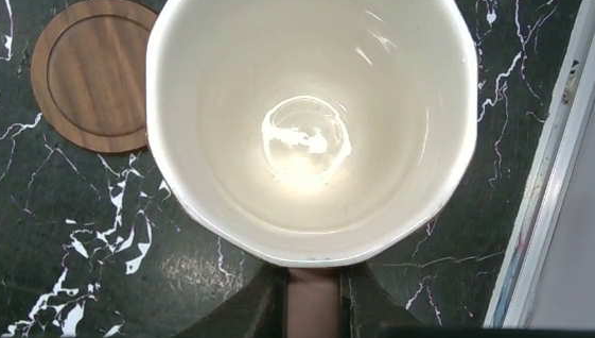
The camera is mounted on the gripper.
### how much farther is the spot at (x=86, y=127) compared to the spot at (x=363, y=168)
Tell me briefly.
It's 6 inches farther away.

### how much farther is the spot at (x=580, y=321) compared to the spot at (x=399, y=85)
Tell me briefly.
It's 5 inches farther away.

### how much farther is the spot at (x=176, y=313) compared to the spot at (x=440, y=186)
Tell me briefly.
It's 7 inches farther away.

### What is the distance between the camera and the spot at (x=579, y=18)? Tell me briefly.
The depth is 11 inches.

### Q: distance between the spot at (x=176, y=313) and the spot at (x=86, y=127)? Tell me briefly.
~5 inches

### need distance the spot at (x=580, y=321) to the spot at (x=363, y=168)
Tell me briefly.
8 inches or so.

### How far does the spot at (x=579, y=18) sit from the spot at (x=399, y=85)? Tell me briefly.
It's about 9 inches.

